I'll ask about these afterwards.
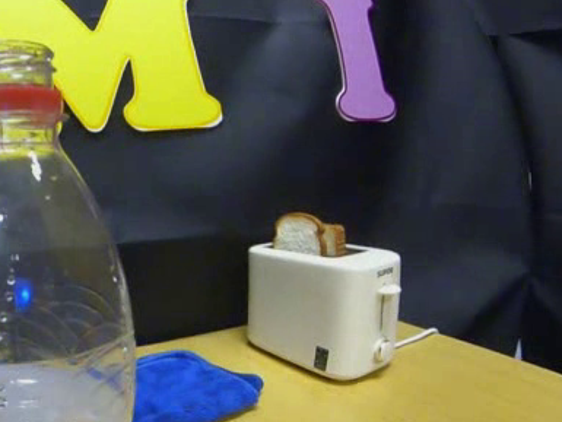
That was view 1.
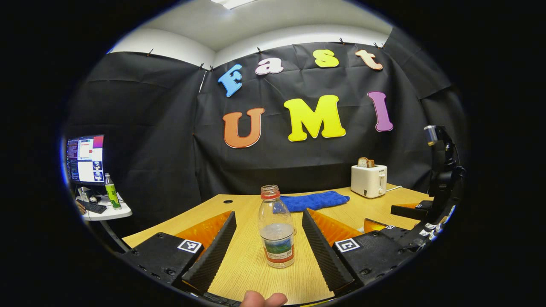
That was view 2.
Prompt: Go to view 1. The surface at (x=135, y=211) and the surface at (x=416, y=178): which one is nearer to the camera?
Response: surface at (x=135, y=211)

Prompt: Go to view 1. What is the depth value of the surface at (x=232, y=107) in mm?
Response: 680

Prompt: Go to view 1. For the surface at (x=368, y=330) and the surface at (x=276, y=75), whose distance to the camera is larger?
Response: surface at (x=276, y=75)

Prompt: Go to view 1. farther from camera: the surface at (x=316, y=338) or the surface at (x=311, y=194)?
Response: surface at (x=311, y=194)

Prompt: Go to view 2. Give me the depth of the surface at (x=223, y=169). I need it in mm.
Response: 807

